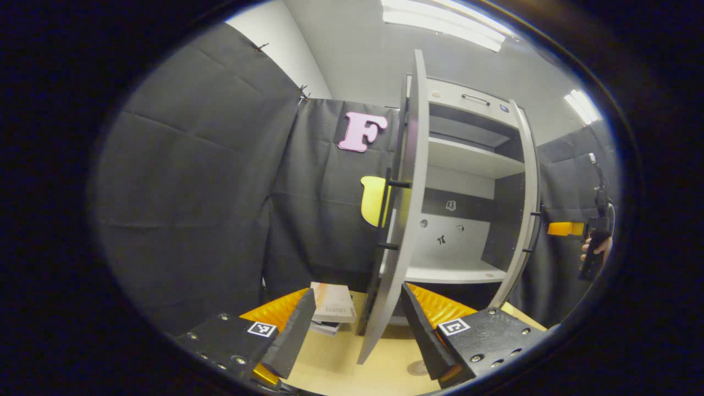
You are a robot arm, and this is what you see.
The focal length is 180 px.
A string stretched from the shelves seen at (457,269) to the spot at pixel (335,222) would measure 70.7 centimetres.
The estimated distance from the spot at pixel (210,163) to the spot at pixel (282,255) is 75.6 centimetres.
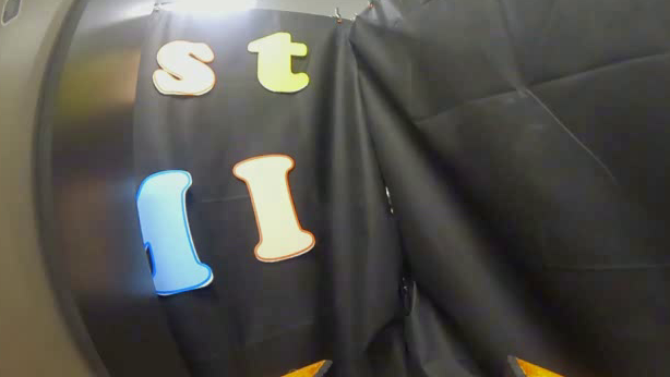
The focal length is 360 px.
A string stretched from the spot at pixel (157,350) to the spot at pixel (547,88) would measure 82.1 centimetres.
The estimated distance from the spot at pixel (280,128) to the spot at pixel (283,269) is 46.7 centimetres.
